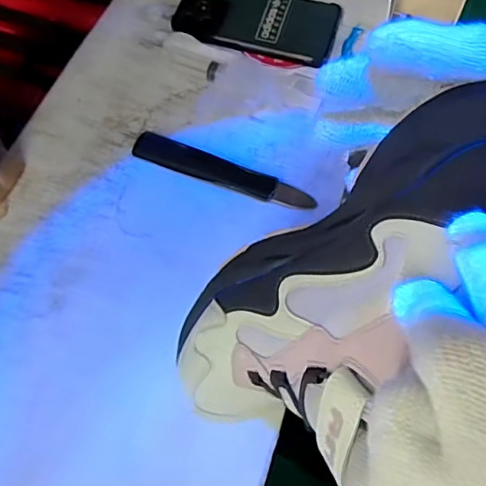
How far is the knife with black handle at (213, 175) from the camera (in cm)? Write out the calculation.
Edges: (135, 141), (316, 208)
Actual size: about 17.1 cm
Size in pixels = sqrt((316 - 135)^2 + (208 - 141)^2) = 193 px
Focal length: about 510 px
Depth = focal length * actual size / size in pixels = 510 * 17.1 / 193 = 45.2 cm
